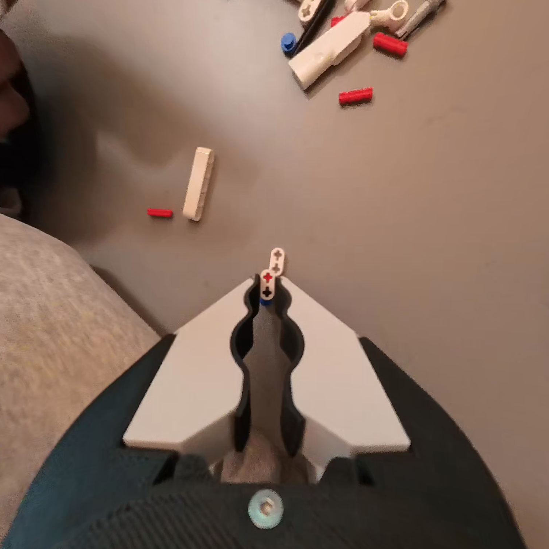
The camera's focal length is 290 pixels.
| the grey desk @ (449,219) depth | 14.8cm |
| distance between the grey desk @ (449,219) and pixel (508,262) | 3.3cm |
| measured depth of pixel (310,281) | 16.5cm |
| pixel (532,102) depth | 13.9cm |
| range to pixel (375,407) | 6.9cm |
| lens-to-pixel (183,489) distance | 4.8cm |
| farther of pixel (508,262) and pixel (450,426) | Pixel (508,262) |
